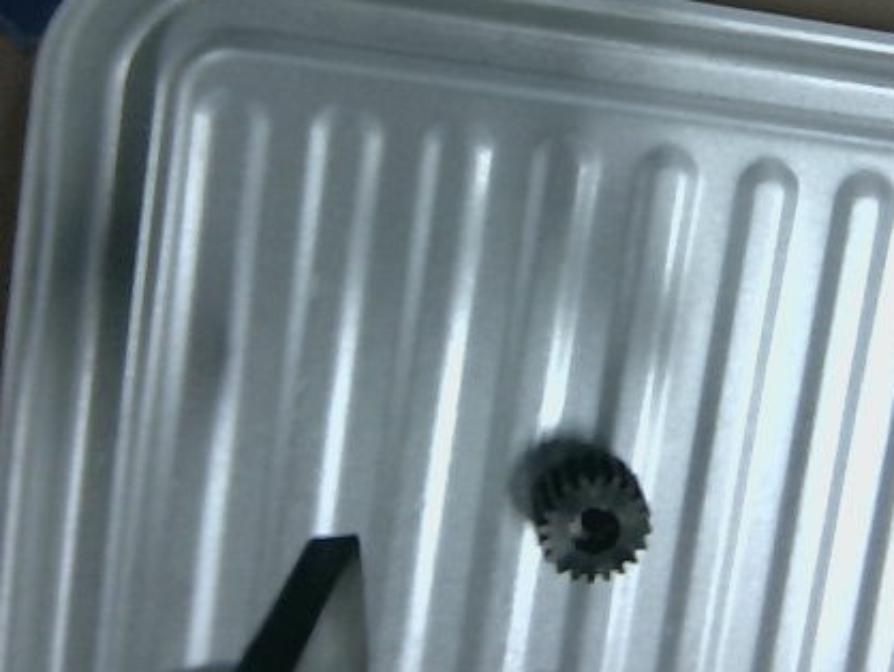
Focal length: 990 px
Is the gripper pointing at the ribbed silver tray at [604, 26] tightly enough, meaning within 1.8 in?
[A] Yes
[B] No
B
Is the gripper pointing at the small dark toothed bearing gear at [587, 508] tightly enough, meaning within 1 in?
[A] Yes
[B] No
A
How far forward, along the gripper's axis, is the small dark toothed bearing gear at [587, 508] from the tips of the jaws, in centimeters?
2.4 cm
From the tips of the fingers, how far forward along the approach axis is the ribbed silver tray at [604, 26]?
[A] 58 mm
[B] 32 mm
B
